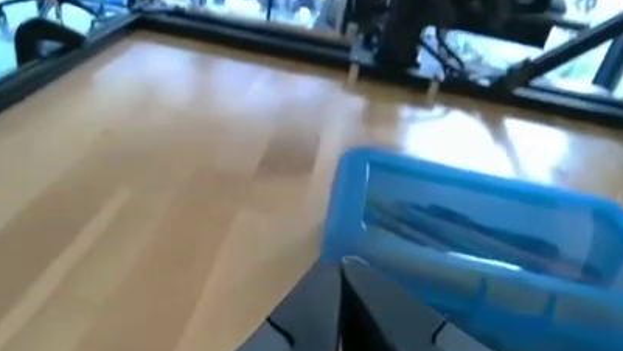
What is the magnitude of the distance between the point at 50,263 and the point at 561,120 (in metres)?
0.629

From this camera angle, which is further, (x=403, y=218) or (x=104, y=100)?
(x=104, y=100)

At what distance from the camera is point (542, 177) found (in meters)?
0.524

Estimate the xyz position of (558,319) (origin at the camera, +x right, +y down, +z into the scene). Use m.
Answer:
(0.135, 0.079, 0.282)

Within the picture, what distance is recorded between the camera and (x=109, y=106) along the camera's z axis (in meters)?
0.482

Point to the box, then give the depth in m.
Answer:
(504, 281), 0.277 m

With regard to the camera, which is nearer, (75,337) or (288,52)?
(75,337)

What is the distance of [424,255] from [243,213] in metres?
0.148

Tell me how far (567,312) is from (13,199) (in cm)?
35.8

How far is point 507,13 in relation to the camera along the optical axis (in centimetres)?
46.9

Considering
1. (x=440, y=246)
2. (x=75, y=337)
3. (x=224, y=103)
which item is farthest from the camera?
(x=224, y=103)

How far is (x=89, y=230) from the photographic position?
32.4 centimetres

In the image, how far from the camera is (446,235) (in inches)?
15.27

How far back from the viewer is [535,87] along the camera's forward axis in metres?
0.702

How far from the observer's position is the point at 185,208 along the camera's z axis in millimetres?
368

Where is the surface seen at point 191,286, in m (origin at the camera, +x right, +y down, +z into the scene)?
(-0.073, 0.068, 0.301)

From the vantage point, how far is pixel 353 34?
74.3cm

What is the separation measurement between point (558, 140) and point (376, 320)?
0.615 m
